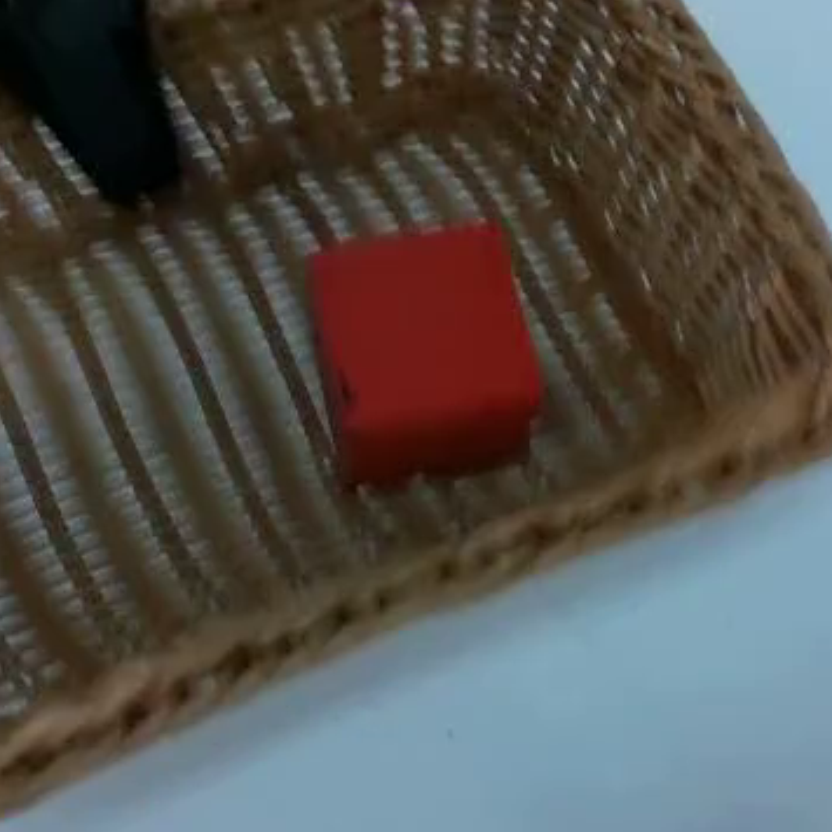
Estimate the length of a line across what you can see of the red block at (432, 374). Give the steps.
Actual size ≈ 8.1 cm
Edge pixels: (409, 235), (449, 473)
Size in pixels = sqrt((449 - 409)^2 + (473 - 235)^2) = 241 px
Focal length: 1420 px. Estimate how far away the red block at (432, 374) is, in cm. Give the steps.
Distance = focal length * actual size / size in pixels = 1420 * 8.1 / 241 = 47.7 cm
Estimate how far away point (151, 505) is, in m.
0.51
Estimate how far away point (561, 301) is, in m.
0.54
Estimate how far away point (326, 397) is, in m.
0.50
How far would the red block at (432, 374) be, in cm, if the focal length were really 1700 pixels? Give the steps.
Distance = focal length * actual size / size in pixels = 1700 * 8.1 / 241 = 57.1 cm
